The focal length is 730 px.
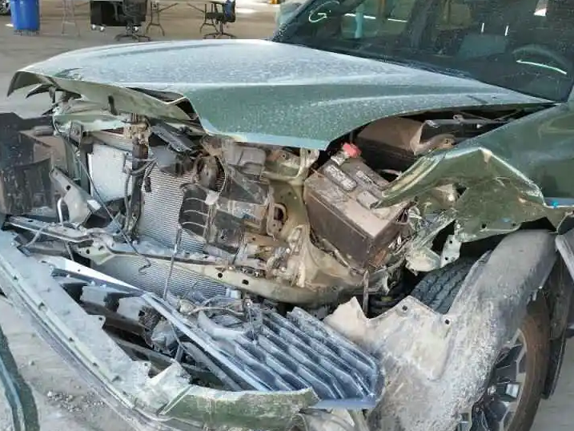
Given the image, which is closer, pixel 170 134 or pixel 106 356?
pixel 106 356

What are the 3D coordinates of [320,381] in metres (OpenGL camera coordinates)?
(0.10, -0.47, -2.09)

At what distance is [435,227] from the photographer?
2.30 metres

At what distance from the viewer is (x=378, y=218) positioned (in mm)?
2283

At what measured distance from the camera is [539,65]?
292cm

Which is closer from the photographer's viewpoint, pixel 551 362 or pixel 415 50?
pixel 551 362

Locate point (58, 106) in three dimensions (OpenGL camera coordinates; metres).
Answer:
(-0.93, 0.45, -3.13)

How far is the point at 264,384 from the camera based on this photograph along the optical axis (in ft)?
6.66

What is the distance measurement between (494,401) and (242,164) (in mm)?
1228

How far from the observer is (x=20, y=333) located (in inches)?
146

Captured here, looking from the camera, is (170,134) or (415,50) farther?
(415,50)

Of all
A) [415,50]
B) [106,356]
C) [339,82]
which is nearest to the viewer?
[106,356]

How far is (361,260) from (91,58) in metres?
1.40

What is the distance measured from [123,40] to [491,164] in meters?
14.1

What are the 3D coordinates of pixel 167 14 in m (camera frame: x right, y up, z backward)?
(-3.50, 5.95, -22.38)

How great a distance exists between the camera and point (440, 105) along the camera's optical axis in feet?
7.74

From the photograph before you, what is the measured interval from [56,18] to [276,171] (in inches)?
721

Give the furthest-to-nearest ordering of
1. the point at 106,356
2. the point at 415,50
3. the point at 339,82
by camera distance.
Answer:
1. the point at 415,50
2. the point at 339,82
3. the point at 106,356

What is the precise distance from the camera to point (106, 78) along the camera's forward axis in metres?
2.55

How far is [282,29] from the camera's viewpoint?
3979 millimetres

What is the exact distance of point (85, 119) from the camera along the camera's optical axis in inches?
116

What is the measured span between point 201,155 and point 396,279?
2.71ft

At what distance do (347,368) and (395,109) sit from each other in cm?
81
